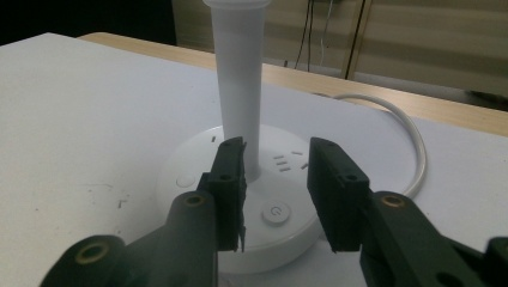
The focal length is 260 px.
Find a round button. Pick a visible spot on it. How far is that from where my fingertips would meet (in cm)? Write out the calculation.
Where the fingertips would meet: pixel (274, 158), depth: about 11.2 cm
Round button: pixel (276, 208), depth: about 14.9 cm
Ahead = object depth - fingertip depth = 14.9 - 11.2 = 3.7 cm
Right of the fingertips: about 0.4 cm
Down from the fingertips: about 3.1 cm
Total distance = sqrt(ahead^2 + right^2 + down^2) = sqrt(3.7^2 + 0.4^2 + 3.1^2) = 4.8 cm
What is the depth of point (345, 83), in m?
0.382
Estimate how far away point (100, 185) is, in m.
0.204
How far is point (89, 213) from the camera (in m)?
0.184
